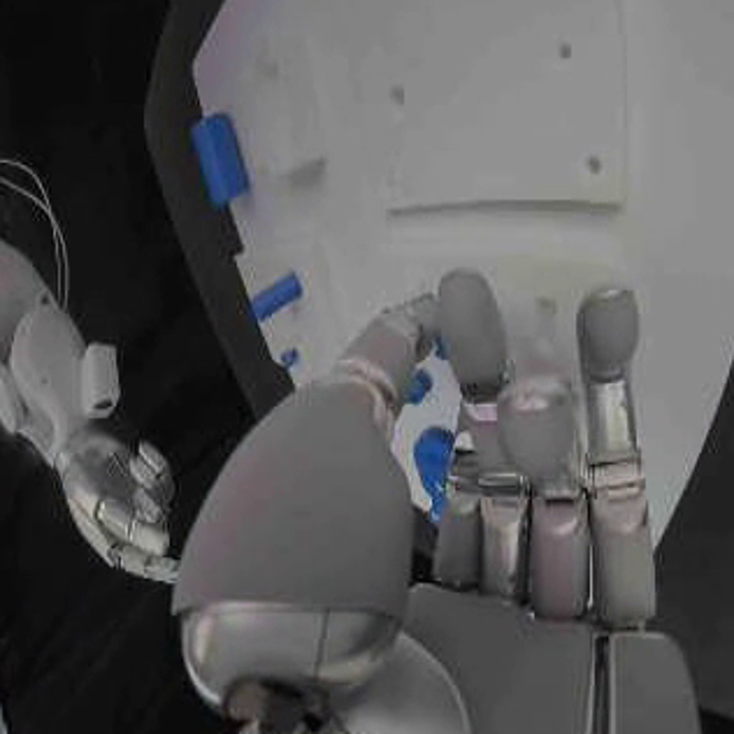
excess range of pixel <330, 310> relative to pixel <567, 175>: 134 millimeters.
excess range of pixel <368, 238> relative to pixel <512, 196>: 63 millimeters.
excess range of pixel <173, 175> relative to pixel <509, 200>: 203 millimeters.
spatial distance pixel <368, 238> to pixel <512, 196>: 82 millimeters.
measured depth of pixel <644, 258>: 86 millimeters.
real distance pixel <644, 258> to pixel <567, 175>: 38 millimeters.
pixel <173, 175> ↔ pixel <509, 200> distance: 363 millimeters.
